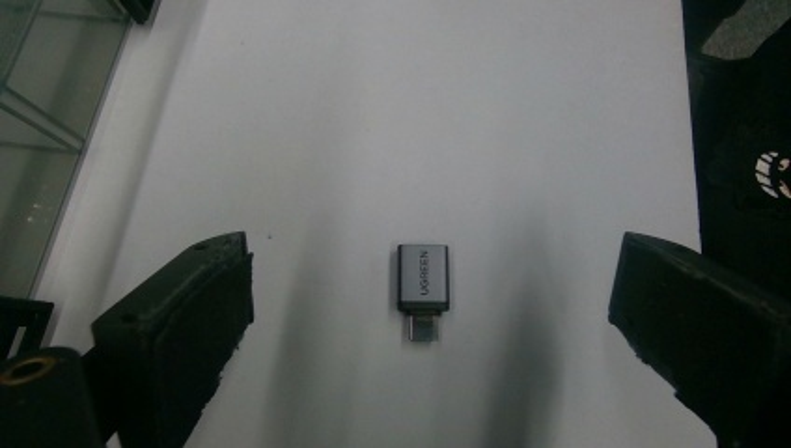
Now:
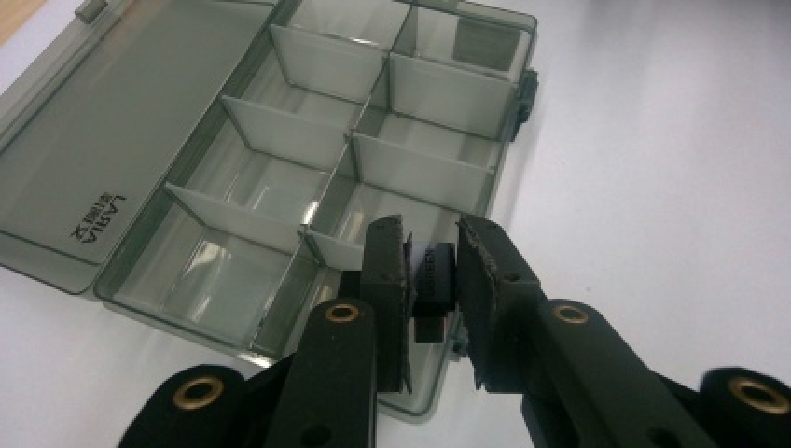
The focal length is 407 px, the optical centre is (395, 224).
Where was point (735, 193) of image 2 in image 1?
[506, 45]
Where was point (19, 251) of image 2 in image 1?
out of view
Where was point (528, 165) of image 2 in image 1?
[188, 54]
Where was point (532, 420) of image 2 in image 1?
on the gripper
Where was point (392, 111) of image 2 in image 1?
out of view
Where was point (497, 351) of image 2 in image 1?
on the gripper
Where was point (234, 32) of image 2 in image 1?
out of view
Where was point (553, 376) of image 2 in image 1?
on the gripper
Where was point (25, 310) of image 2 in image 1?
out of view
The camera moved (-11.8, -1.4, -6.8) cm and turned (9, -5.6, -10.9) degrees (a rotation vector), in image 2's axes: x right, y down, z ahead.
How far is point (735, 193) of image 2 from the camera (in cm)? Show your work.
Match in image 1: (506, 45)
Lens distortion: small
Corrected for the turn = (506, 45) rotated by (-9, 5.6, 10.9) degrees = (569, 139)
Shift in x = 569 - 735 = -166 px
Pixels from centre = 569 - 395 = 174 px
Depth = (focal length * move right - pixels from centre * move ahead) / shift = (407 * (-11.8) - 174 * (-6.8)) / (-166) = (-4802.6 - (-1183.2)) / (-166) = -3619.4 / (-166) = 21.8 cm
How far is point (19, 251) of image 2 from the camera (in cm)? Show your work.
Match in image 1: out of view, so can't triangulate
Estimated depth ≈ 19.0 cm
